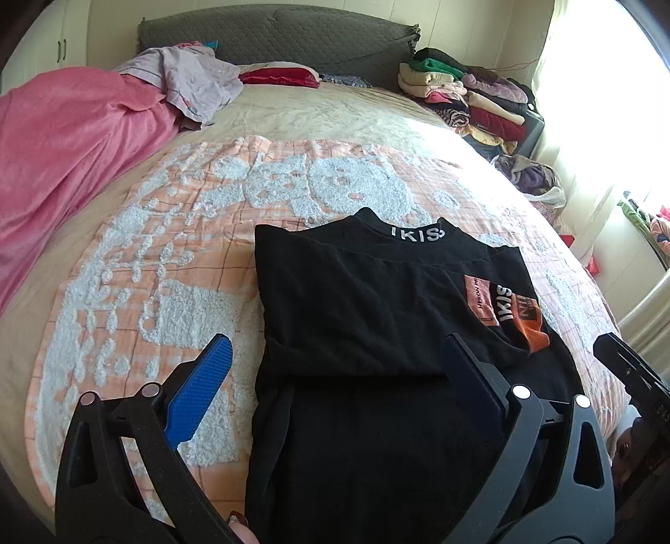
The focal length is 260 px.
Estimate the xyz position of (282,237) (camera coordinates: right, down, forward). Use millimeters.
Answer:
(-53, -30, 258)

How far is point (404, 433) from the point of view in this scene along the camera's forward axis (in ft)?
0.544

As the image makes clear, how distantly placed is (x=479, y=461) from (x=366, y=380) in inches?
5.30

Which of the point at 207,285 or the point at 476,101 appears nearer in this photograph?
the point at 207,285

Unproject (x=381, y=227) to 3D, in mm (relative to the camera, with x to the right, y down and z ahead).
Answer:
(61, -51, 329)

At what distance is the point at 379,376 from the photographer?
0.202 meters

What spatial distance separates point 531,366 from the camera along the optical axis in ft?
0.735

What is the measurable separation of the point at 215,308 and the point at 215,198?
0.197 meters

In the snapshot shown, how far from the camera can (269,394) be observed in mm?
173

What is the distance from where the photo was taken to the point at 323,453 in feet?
0.478

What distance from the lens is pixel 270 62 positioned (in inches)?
46.39

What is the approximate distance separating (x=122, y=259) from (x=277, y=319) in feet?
0.721

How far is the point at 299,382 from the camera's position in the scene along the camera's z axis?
0.187 m

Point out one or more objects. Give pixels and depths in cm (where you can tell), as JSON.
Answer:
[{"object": "peach checked blanket", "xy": [176, 234], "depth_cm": 28.3}, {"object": "pink duvet", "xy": [63, 151]}, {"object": "pale lilac garment", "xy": [197, 80], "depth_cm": 60.2}]

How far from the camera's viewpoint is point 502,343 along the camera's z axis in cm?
22.7

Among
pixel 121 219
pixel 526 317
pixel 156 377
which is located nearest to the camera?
pixel 156 377

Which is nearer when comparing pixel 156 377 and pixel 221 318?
pixel 156 377

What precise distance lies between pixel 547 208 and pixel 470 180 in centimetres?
105.6
